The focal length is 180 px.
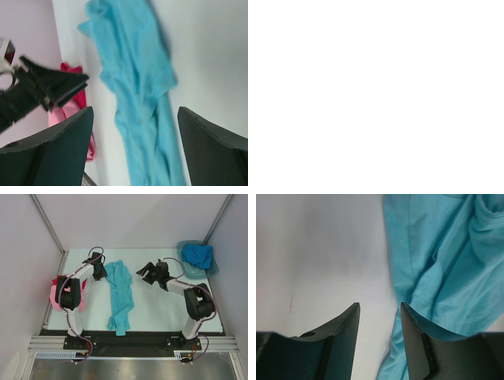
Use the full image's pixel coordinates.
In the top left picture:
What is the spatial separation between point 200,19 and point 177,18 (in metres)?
0.036

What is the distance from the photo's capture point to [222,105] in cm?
20.7

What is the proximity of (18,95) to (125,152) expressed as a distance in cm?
22.3

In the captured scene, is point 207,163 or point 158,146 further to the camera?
point 158,146

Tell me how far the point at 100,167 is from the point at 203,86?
43.1cm

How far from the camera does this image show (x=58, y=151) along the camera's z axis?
90mm

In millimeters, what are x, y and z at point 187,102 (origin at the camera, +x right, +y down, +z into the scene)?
(87, 11, 251)

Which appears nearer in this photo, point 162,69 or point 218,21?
point 218,21

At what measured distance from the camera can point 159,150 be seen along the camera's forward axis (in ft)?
0.927

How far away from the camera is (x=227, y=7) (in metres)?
0.188

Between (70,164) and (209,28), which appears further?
(209,28)

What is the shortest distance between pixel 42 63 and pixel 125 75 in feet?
1.660

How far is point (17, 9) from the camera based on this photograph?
0.658 meters

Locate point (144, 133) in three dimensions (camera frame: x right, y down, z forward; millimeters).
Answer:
(33, 64, 308)

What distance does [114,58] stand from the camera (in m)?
0.317

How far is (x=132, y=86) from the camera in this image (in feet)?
0.980

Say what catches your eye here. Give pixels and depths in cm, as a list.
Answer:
- turquoise shirt (142, 97): 28.4 cm

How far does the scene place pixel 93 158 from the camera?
554 mm
